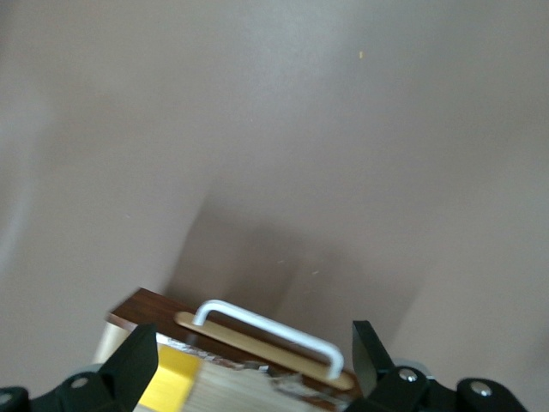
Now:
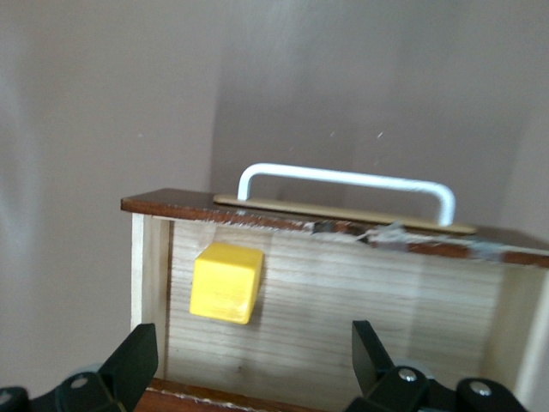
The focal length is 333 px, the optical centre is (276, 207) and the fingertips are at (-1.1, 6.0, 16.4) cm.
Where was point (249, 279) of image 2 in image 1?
[185, 383]
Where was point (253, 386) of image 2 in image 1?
out of view
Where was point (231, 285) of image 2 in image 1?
[172, 387]
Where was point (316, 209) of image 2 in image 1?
[247, 346]
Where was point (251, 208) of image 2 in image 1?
[201, 334]
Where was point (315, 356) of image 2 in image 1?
out of view
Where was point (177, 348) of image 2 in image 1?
out of view
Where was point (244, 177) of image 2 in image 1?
[203, 309]
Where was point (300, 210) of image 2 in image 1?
[235, 345]
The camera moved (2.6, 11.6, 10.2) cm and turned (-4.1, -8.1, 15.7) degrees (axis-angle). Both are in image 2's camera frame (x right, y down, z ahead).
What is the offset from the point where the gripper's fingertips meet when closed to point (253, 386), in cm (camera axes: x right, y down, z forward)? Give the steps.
Match in image 1: out of view, so can't triangulate
Estimated depth ≈ 33.4 cm
Right of the camera ≈ -2.3 cm
Down from the camera ≈ 18.2 cm
Offset = (right, down, depth) - fingertips = (-2.3, 18.2, 33.4) - (-1.1, 6.0, 16.4) = (-1.2, 12.2, 17.0) cm
Between the fingers? no
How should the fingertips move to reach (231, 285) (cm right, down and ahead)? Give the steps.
Match in image 1: (172, 387)
Lens distortion: small
Without the rotation = (172, 387) rotated by (4.1, 8.1, -15.7) degrees = (270, 368)
Disparity in y = 368 - 285 = 83 px
Pixels from centre = 368 - 207 = 161 px
Depth = (focal length × move down - pixels from centre × move ahead) / disparity = (333 × 11.6 - 161 × 10.2) / 83 = (3862.8 - 1642.2) / 83 = 2220.6 / 83 = 26.8 cm
Right of the camera = (x - centre x) × depth / focal length = (231 - 276) × 26.8 / 333 = -3.6 cm
Down from the camera = (y - centre y) × depth / focal length = (285 - 207) × 26.8 / 333 = 6.3 cm
Offset = (right, down, depth) - fingertips = (-3.6, 6.3, 26.8) - (-1.1, 6.0, 16.4) = (-2.5, 0.3, 10.4) cm
Between the fingers? no
